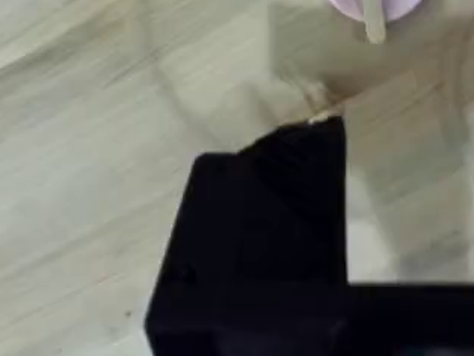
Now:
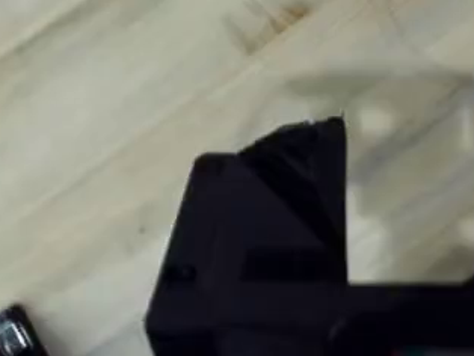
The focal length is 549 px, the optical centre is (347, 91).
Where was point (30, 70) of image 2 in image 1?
out of view
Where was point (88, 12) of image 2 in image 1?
[64, 55]
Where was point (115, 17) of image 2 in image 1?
[101, 66]
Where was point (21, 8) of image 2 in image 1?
out of view
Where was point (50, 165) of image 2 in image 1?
[16, 235]
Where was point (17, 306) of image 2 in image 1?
out of view
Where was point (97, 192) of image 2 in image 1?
[75, 270]
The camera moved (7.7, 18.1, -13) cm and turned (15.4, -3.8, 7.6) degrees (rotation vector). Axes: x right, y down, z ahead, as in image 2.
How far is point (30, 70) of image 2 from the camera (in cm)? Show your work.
Same point in image 1: out of view, so can't triangulate
Depth: about 52.3 cm
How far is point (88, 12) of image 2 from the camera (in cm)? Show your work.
Same point in image 1: (64, 55)
Lens distortion: small
With the camera's turn undone = (64, 55) rotated by (-15.4, 3.8, -7.6) degrees = (109, 238)
Disparity in y = 238 - 12 = 226 px
Pixels from centre = 238 - 91 = 147 px
Depth = (focal length * move down - pixels from centre * move ahead) / disparity = (549 * 18.1 - 147 * (-13)) / 226 = (9936.9 - (-1911)) / 226 = 11847.9 / 226 = 52.4 cm
